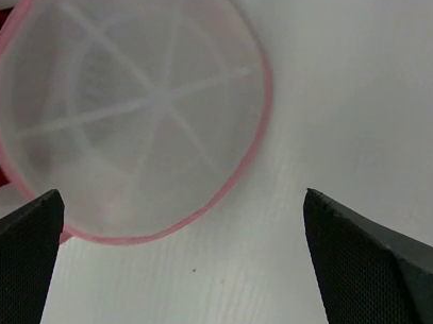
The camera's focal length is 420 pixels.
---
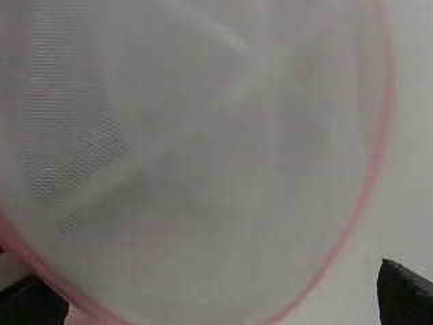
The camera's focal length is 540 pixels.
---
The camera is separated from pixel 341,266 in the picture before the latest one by 11.7 centimeters.
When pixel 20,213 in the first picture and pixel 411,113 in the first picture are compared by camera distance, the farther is pixel 411,113 in the first picture.
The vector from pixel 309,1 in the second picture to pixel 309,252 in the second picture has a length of 9.6 centimeters.
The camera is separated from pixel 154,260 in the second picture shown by 19.2 centimeters.
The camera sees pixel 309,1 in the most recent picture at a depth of 20.2 centimeters.
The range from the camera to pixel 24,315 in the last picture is 11.6 centimeters.
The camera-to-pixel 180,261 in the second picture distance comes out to 19.7 centimeters.
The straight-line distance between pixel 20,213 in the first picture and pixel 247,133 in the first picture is 16.9 centimeters.
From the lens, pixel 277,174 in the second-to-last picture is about 26.9 centimeters away.
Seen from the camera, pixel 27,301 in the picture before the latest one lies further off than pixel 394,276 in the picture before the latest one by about 2.6 centimeters.
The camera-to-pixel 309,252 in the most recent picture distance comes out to 21.1 centimeters.
